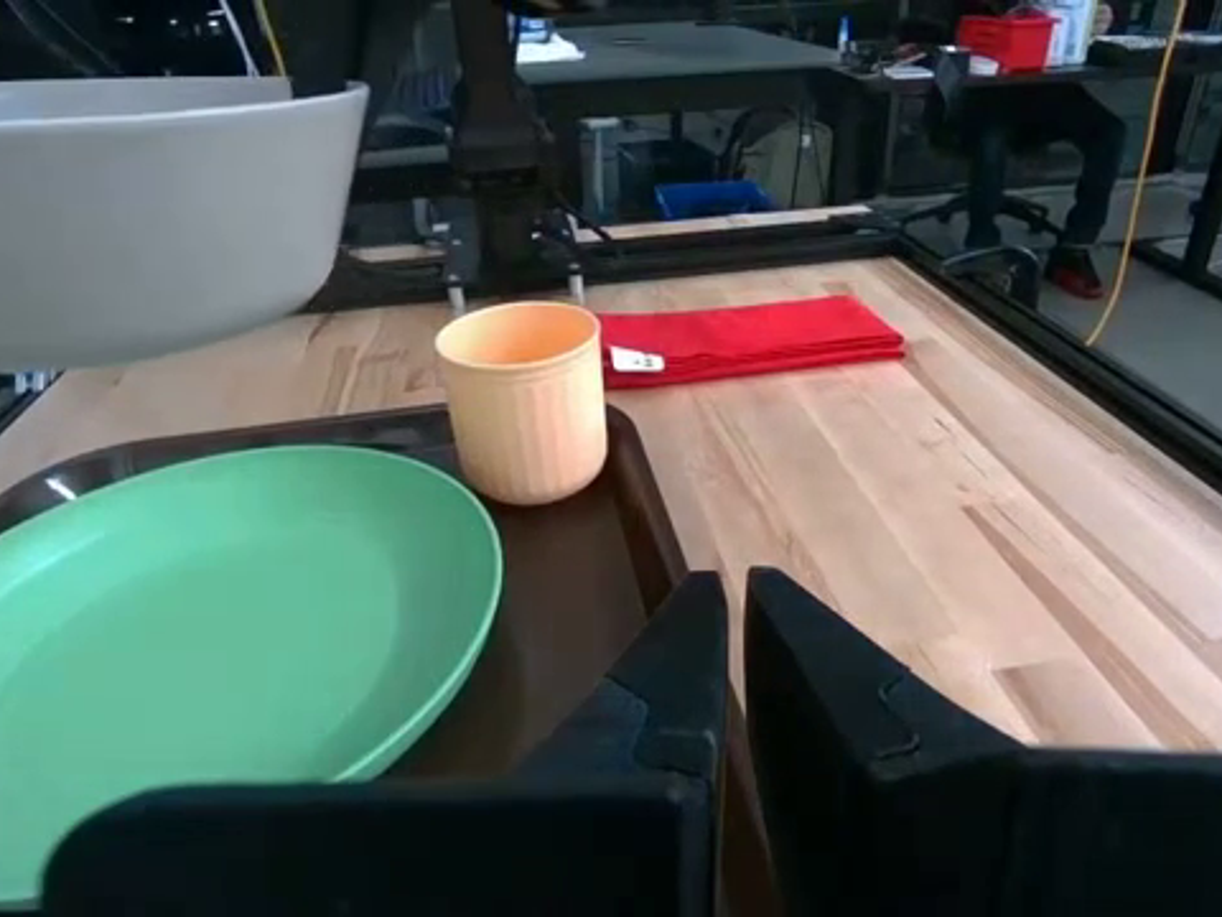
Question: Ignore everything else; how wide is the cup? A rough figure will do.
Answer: I'd put it at 3 in.

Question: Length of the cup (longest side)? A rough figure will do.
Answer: It measures roughly 5 in.

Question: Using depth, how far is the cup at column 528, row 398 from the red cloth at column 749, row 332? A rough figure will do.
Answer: ~11 in

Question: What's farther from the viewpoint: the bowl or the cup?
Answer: The cup is the farther one.

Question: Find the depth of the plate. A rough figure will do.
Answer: Somewhere near 14 in.

